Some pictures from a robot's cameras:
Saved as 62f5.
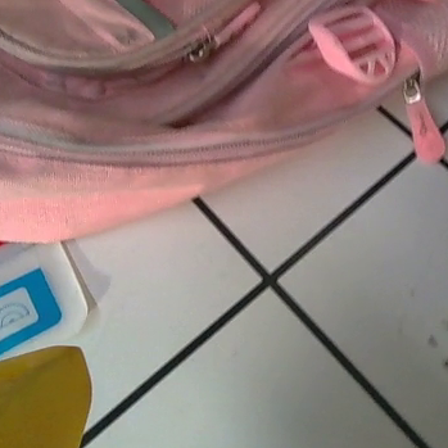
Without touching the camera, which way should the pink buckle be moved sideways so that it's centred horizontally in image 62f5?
left
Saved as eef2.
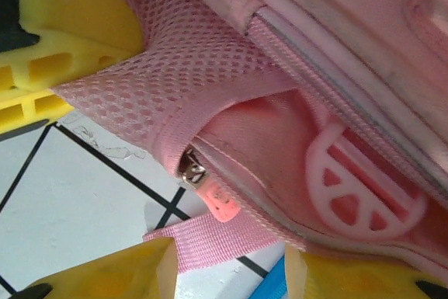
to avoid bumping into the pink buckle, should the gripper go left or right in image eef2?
left
